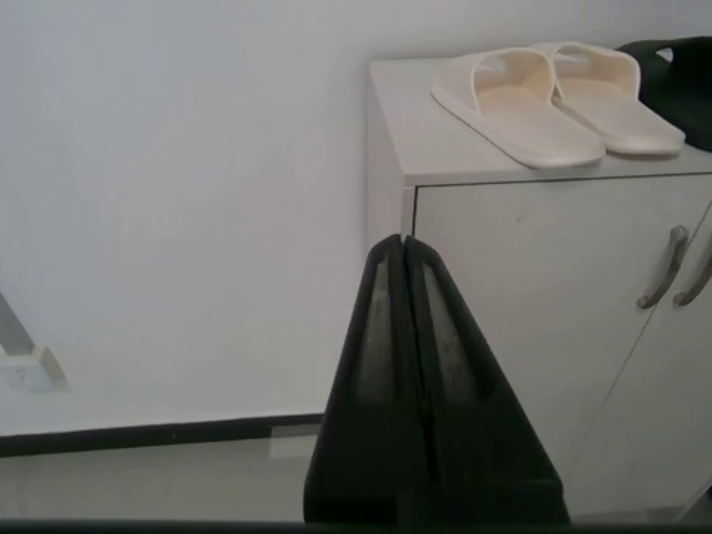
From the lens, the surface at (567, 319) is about 36.9 centimetres away.
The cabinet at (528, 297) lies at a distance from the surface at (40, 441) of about 78.4 centimetres.
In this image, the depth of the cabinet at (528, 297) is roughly 34.6 centimetres.
